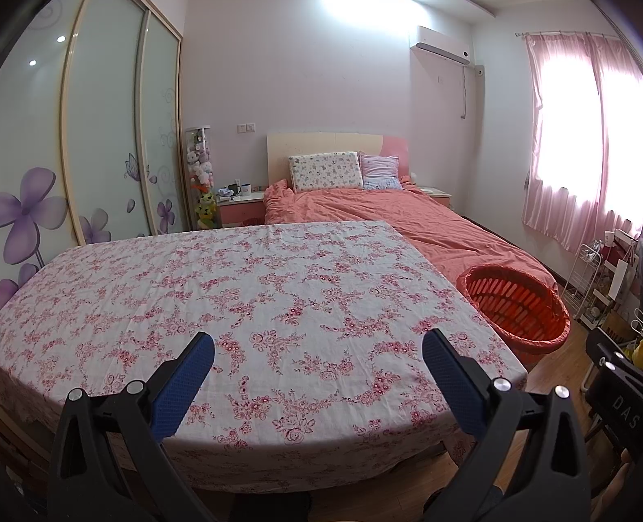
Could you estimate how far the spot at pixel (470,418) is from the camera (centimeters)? The spot at pixel (470,418) sits about 6.4 cm away.
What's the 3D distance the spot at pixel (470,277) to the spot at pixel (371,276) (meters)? ~0.237 m
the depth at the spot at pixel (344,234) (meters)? Looks like 0.627 m.
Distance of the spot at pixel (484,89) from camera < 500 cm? Yes.
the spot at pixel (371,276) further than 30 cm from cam Yes.
